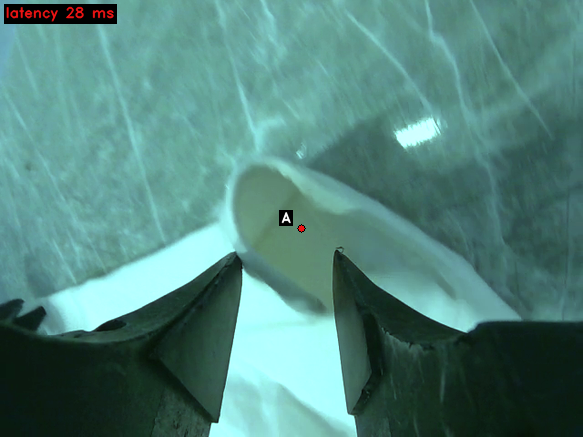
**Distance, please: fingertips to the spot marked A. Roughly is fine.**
2 centimetres.

